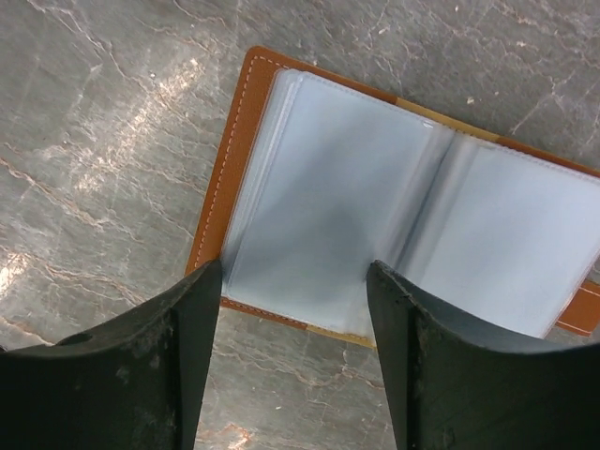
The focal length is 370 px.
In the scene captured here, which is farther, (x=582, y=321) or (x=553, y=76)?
(x=582, y=321)

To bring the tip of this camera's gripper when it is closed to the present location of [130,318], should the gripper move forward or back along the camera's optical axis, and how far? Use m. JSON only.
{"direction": "back", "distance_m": 0.060}

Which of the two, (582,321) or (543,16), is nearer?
(543,16)

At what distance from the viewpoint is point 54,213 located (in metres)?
0.147

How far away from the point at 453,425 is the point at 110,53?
0.509 feet

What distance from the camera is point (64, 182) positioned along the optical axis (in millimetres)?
144

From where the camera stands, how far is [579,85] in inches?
5.76

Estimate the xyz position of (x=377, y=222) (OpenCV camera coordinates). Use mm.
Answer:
(31, -1, 143)

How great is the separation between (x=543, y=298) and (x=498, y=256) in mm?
26

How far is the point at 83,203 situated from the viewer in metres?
0.147

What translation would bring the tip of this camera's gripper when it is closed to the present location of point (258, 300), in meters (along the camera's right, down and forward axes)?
(-0.014, 0.013, 0.002)

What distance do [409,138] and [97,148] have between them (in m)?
0.119

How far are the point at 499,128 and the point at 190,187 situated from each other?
0.128 metres

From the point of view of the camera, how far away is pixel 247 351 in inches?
6.65

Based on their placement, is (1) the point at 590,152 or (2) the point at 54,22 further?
(1) the point at 590,152

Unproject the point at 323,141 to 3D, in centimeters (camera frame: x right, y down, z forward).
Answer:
(0.9, -3.1, 13.4)

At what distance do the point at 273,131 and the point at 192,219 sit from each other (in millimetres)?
50

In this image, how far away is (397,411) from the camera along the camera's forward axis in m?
0.109

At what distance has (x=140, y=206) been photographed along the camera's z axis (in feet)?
0.486

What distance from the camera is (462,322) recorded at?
0.277ft

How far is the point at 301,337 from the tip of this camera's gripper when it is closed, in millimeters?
39

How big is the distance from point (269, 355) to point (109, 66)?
137 mm

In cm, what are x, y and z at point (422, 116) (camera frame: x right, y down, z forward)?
(4.6, -4.1, 13.5)

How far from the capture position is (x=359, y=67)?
13.9cm

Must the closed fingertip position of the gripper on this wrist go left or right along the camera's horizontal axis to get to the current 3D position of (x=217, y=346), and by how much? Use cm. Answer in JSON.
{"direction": "left", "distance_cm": 3.5}
